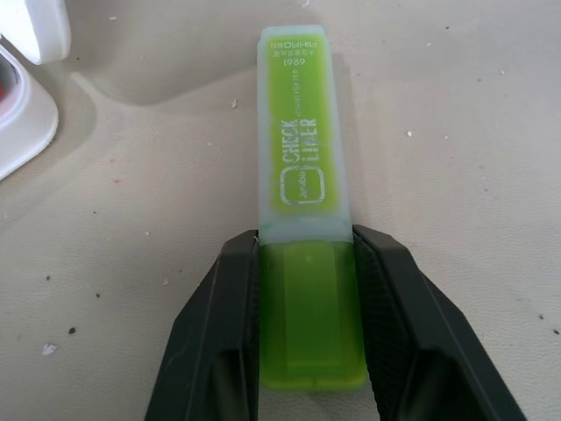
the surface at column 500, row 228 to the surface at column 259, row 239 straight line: 3.0in.
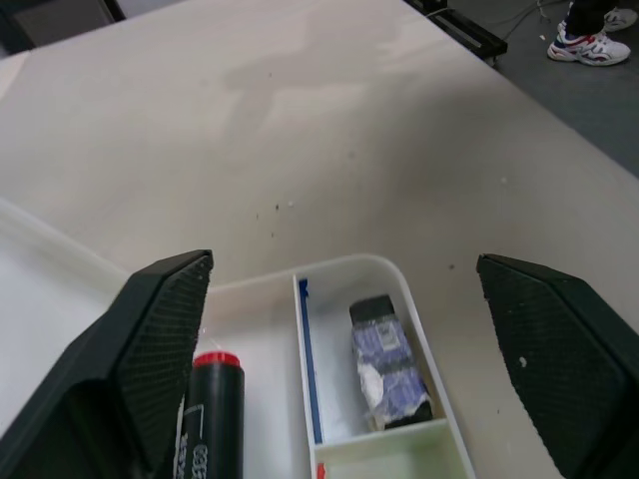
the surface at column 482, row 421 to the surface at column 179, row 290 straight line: 3.5in.
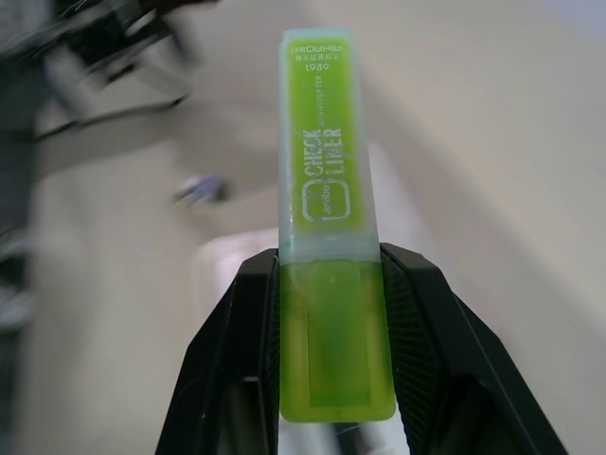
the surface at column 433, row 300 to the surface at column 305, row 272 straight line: 1.2in.
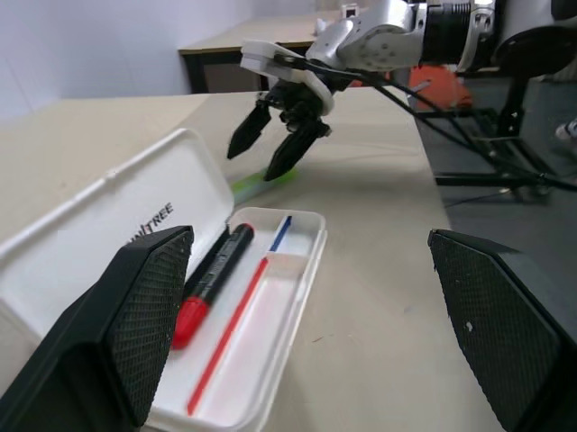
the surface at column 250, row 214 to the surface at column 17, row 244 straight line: 7.7in.
